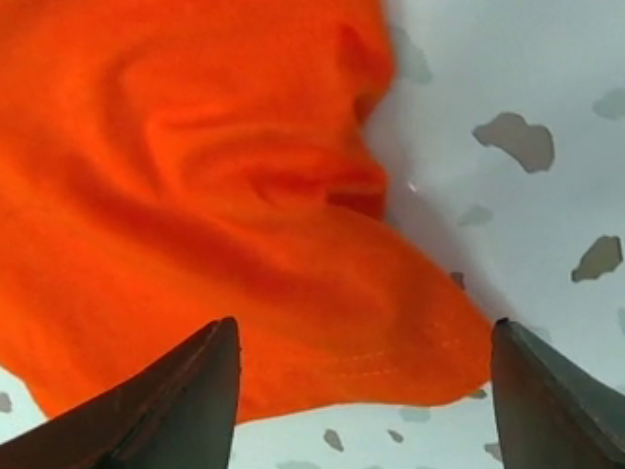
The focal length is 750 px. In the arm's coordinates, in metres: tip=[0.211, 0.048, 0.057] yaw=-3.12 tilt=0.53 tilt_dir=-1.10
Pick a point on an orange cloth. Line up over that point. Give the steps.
Orange cloth: at (72, 63)
Going straight down, the gripper lands at: (402, 264)
Error right in the image ≈ -0.084 m
Error up in the image ≈ 0.046 m
Image right, in the arm's axes = (cos(yaw), sin(yaw)) = (cos(-3.12), sin(-3.12)) = (-1.000, -0.022)
Image up, in the arm's axes = (-sin(yaw), cos(yaw)) = (0.022, -1.000)
Move = error right × image right + error up × image up = -0.084 × (-1.000, -0.022) + 0.046 × (0.022, -1.000) = (0.085, -0.044) m
Target = tip + move = (0.211, 0.048) + (0.085, -0.044) = (0.296, 0.004) m
Length of the move = √(0.085² + (-0.044)²) = 0.096 m
Lined up to begin with (within 0.02 m)? 0.096 ≥ 0.02, so no
